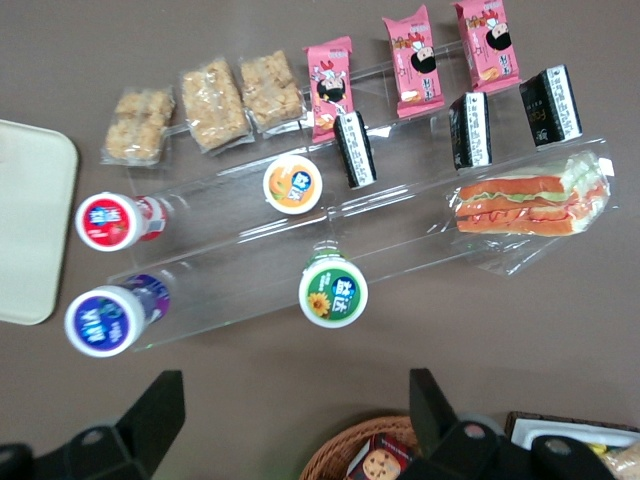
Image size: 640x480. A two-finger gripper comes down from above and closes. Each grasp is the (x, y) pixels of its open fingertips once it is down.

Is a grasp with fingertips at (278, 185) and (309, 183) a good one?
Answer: No

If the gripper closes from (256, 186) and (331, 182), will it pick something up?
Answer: Yes

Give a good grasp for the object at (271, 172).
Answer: [[267, 212], [321, 160]]

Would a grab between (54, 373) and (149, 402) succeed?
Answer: No

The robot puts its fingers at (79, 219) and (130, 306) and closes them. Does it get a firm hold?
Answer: No

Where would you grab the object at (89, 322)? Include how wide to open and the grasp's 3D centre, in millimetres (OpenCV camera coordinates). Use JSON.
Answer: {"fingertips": [[96, 275], [132, 355]], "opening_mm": 76, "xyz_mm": [-181, 65, 330]}

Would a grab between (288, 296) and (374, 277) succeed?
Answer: Yes

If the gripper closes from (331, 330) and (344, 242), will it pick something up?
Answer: Yes

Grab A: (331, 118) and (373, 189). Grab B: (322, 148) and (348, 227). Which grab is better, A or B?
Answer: A

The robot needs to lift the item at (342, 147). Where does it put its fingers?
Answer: [[329, 160], [376, 148]]

